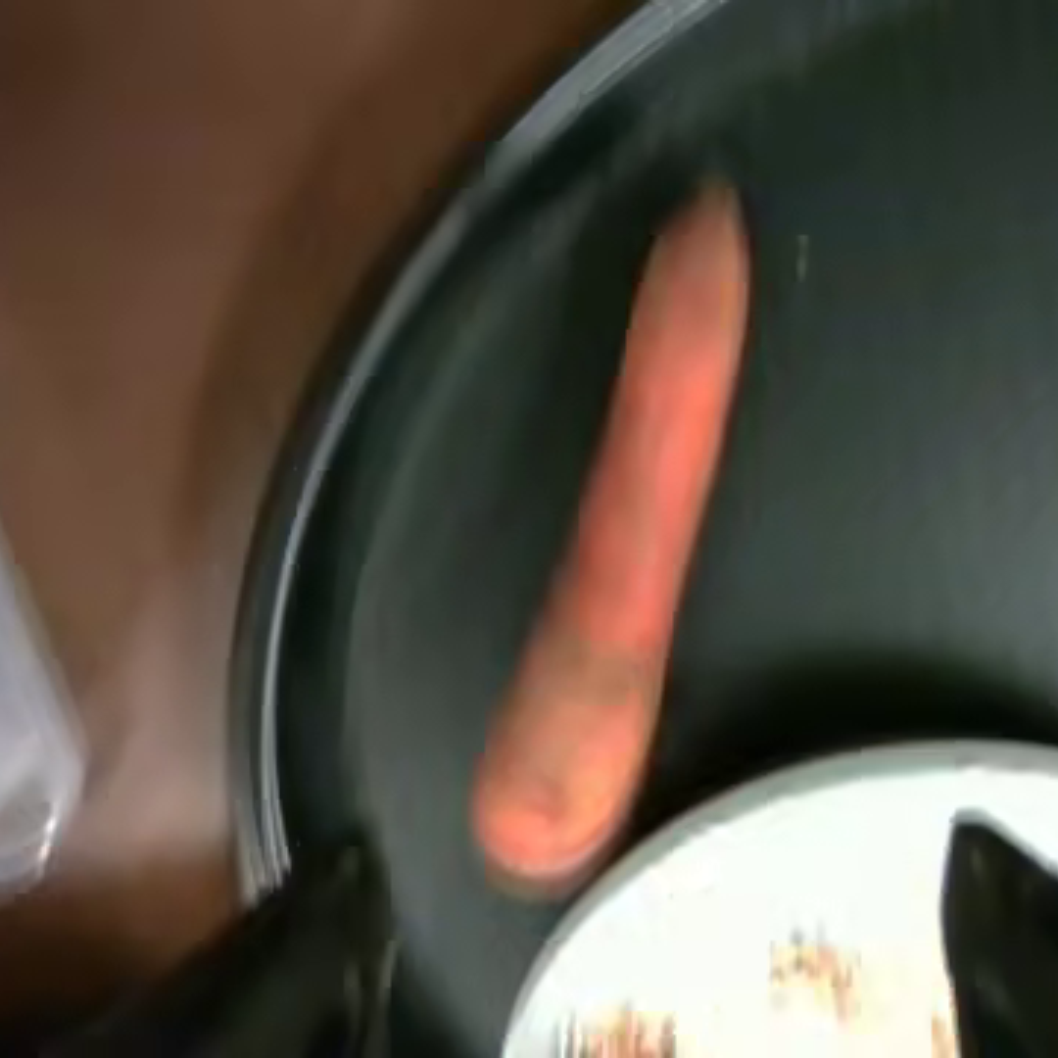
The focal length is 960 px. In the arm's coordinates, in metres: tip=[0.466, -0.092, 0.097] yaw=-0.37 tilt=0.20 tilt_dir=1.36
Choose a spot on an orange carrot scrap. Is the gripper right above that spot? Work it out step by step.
Orange carrot scrap: pixel (627, 530)
Spot straight below the gripper: (685, 596)
Gap right in the picture ≈ -0.011 m
Gap up in the picture ≈ 0.014 m
Picture right, in the arm's axes = (cos(yaw), sin(yaw)) = (cos(-0.37), sin(-0.37)) = (0.932, -0.362)
Picture up, in the arm's axes = (-sin(yaw), cos(yaw)) = (0.362, 0.932)
Move = gap right × picture right + gap up × picture up = -0.011 × (0.932, -0.362) + 0.014 × (0.362, 0.932) = (-0.005, 0.017) m
New position = tip + move = (0.466, -0.092) + (-0.005, 0.017) = (0.461, -0.075) m
Length of the move = √((-0.005)² + 0.017²) = 0.018 m
Lined up (within 0.02 m)? 0.018 < 0.02, so yes
